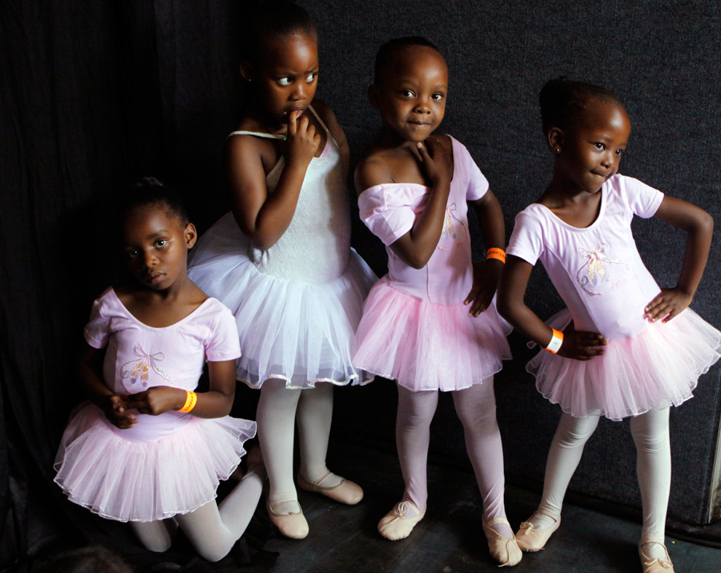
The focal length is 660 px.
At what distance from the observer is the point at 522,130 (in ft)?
5.90

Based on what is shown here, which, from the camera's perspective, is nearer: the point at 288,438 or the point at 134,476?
the point at 134,476

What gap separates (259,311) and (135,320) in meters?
0.31

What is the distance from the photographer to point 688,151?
163cm

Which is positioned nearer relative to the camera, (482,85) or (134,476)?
(134,476)

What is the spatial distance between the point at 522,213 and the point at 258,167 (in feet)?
2.12

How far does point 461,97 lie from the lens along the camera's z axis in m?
1.85

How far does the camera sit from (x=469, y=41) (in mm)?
1808

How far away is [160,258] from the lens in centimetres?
148

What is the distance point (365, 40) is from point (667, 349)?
1.20 meters

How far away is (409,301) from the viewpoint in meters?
1.67

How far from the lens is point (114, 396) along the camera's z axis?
147 centimetres

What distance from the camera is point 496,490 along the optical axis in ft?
5.72

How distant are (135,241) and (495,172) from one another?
0.99 meters

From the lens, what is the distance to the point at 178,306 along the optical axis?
1.54 metres

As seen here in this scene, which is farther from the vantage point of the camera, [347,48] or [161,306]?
[347,48]

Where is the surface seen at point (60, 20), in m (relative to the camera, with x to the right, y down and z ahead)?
(-0.69, -0.61, 1.49)

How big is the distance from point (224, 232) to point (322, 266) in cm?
30

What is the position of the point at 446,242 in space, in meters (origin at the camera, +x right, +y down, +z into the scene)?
(0.22, -0.11, 1.66)

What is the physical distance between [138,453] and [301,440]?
57 centimetres

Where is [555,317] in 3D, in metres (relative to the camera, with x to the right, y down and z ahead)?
(0.51, 0.08, 1.73)
